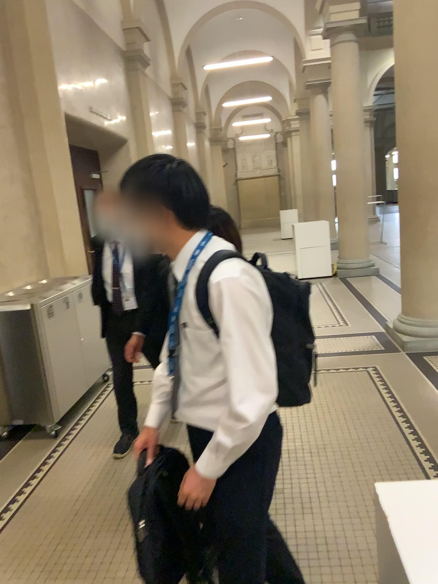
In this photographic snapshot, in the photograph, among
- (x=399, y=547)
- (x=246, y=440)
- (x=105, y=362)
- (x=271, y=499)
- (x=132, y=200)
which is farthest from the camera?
(x=105, y=362)

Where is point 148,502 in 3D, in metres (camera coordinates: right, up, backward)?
(-0.21, -0.65, -1.45)

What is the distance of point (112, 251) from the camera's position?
3.13m

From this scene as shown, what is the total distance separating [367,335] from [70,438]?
3004 millimetres

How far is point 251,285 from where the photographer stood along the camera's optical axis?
3.97ft

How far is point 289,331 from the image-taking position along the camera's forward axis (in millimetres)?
1373

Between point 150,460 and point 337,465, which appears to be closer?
point 150,460

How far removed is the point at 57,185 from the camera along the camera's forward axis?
4742mm

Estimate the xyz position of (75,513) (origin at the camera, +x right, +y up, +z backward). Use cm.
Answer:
(-76, -121, -259)

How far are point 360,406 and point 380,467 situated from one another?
0.79 metres

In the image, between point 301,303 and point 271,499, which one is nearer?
point 301,303

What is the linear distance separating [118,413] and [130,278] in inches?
37.8

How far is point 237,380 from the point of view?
118cm

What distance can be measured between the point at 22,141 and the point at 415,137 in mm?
3526

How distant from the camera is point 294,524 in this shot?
233 cm

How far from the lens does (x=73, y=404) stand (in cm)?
393

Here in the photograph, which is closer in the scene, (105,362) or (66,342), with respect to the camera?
(66,342)

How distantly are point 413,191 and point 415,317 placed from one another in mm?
1181

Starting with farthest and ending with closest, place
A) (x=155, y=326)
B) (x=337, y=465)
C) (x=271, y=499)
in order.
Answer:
(x=155, y=326)
(x=337, y=465)
(x=271, y=499)

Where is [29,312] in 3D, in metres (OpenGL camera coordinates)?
(-1.32, -0.19, -3.41)

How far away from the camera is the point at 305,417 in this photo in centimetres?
339

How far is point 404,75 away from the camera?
431 cm

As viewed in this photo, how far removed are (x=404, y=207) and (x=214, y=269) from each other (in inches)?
147
